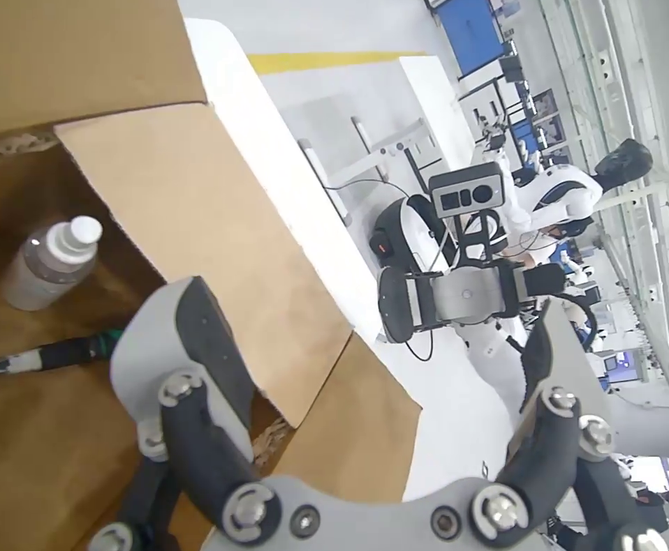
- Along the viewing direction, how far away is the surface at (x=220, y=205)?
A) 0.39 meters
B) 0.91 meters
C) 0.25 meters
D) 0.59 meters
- C
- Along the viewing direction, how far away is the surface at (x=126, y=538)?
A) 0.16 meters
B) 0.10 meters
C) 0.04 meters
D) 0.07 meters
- D
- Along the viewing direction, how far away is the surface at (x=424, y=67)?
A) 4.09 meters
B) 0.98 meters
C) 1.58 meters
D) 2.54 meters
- C
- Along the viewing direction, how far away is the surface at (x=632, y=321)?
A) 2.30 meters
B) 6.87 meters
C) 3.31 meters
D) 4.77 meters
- D
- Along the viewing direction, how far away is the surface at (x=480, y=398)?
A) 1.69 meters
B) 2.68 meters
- B
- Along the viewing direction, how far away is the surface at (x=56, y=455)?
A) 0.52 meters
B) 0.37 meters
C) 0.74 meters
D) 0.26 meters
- D
